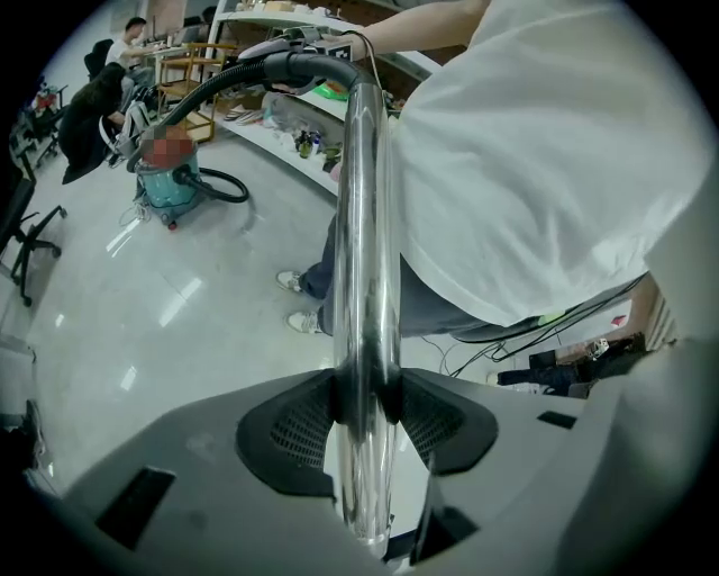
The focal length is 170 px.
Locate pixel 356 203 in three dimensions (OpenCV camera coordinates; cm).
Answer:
(-0.5, -5.8, 10.7)

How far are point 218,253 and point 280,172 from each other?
2.651 ft

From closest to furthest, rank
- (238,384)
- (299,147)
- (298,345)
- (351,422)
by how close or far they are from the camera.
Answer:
(351,422)
(238,384)
(298,345)
(299,147)

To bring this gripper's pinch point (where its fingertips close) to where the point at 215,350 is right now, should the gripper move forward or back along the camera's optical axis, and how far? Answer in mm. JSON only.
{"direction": "forward", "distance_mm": 433}

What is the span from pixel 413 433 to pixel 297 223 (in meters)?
1.122

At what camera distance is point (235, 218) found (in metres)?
0.783

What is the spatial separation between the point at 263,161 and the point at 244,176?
0.837ft

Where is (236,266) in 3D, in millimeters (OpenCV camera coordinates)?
(-619, -113, 712)

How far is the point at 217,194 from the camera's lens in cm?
56.3

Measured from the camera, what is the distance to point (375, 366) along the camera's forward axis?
9.6cm

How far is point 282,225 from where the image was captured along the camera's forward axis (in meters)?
0.928

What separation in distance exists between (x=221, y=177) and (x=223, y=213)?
0.959ft

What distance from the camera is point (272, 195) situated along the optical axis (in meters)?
0.963

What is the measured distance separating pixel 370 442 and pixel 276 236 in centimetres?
101.9

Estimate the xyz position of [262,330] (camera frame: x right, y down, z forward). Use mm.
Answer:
(-449, 182, 680)

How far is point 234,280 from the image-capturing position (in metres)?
0.686

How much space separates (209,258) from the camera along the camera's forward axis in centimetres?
64.9

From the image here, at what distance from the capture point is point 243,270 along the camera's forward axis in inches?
28.53

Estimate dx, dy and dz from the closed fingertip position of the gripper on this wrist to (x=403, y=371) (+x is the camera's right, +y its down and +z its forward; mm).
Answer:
(18, 0, -8)

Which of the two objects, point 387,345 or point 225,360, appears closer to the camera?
point 387,345

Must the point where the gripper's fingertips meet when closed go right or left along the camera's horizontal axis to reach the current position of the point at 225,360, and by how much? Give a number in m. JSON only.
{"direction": "left", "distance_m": 0.571}

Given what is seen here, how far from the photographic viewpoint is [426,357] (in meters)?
1.149

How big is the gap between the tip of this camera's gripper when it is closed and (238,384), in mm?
748

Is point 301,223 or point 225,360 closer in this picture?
point 225,360

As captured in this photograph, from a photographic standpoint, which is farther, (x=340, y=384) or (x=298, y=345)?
(x=298, y=345)

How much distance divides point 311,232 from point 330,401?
3.463 feet

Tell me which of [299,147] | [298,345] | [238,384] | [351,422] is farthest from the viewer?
[299,147]
